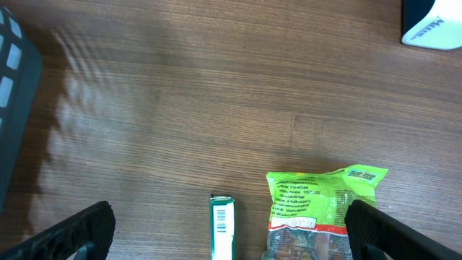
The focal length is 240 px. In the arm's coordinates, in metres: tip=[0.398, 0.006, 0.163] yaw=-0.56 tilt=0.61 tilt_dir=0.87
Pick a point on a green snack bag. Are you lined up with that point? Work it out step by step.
Green snack bag: pixel (313, 197)
Going straight down, the gripper lands at: (216, 181)
Offset right in the picture ≈ 0.099 m
Offset up in the picture ≈ -0.013 m
Picture right, in the arm's axes = (cos(yaw), sin(yaw)) = (cos(-0.56), sin(-0.56)) = (0.847, -0.531)
Picture up, in the arm's axes = (-sin(yaw), cos(yaw)) = (0.531, 0.847)
Move = offset right × picture right + offset up × picture up = 0.099 × (0.847, -0.531) + (-0.013) × (0.531, 0.847) = (0.077, -0.064) m
Goal = tip + move = (0.398, 0.006) + (0.077, -0.064) = (0.475, -0.058) m
Distance to move = √(0.077² + (-0.064)²) = 0.100 m
Lined up (within 0.02 m)? 0.100 ≥ 0.02, so no
